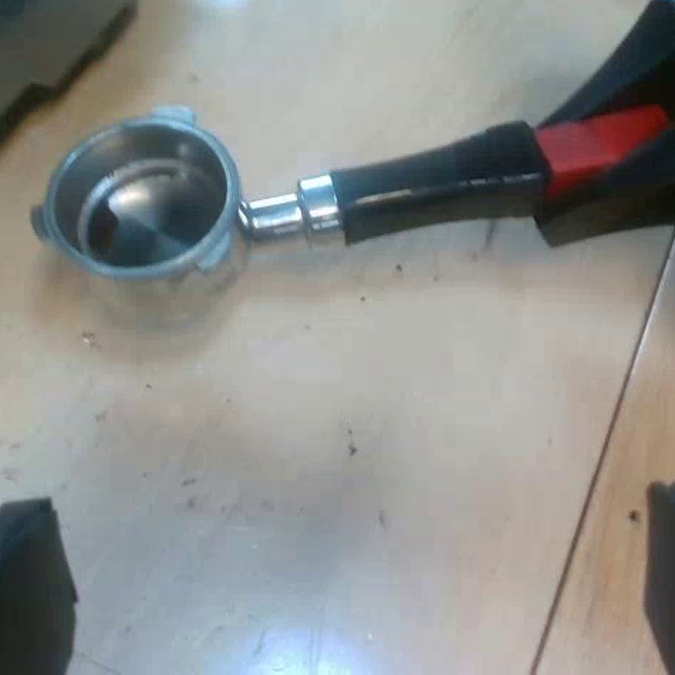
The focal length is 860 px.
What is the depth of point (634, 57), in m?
0.291
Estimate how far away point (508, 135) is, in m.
0.289
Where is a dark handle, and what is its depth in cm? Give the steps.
Location: (492, 174)
Opposite edges: (340, 210), (548, 163)
Apparent size = sqrt((548 - 340)^2 + (210 - 163)^2) = 213 px
True size ≈ 7.1 cm
Depth = focal length * true size / apparent size = 860 * 7.1 / 213 = 28.7 cm
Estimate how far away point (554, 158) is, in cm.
28.7
